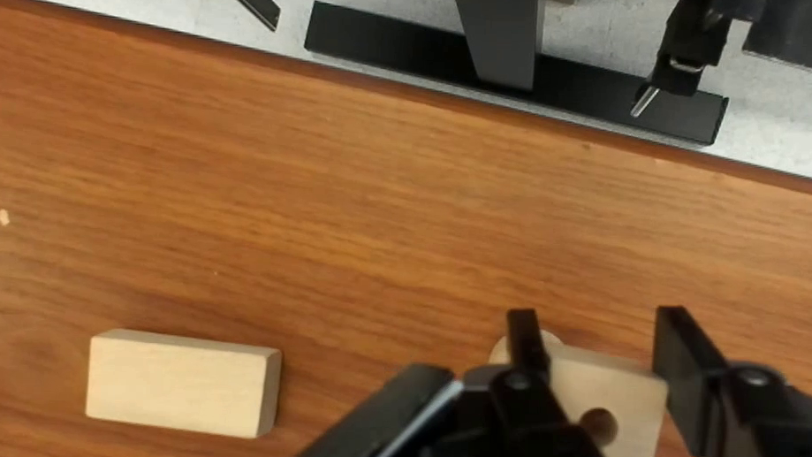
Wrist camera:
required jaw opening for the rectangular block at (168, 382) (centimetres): 3
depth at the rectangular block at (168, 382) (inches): 9
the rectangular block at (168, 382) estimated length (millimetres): 62
